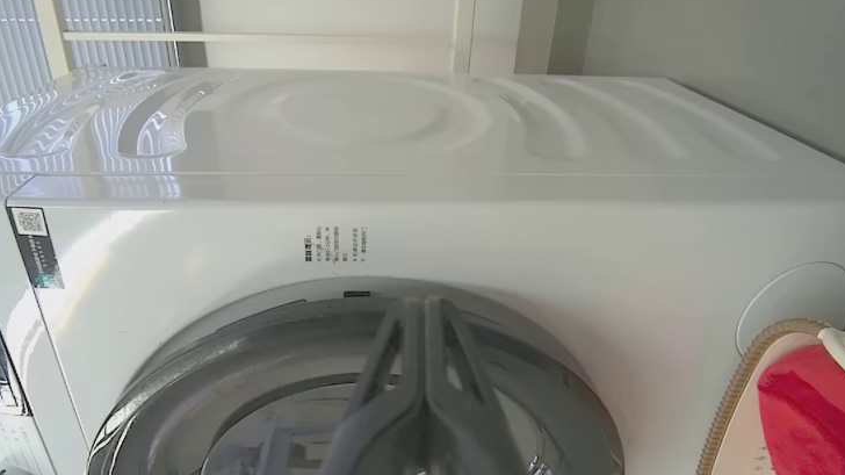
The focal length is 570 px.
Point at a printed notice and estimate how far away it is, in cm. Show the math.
Position in the image: (337, 245)
Opposite edges: (303, 244), (368, 244)
Apparent size = 368 - 303 = 65 px
Physical size ≈ 4.6 cm
Depth = focal length * physical size / apparent size = 570 * 4.6 / 65 = 40.3 cm
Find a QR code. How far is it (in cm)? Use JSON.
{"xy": [27, 216], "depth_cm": 37.8}
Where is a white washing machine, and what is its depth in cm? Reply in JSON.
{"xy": [151, 249], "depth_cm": 39.4}
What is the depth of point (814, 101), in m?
0.544
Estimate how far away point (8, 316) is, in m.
0.412
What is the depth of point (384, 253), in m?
0.395
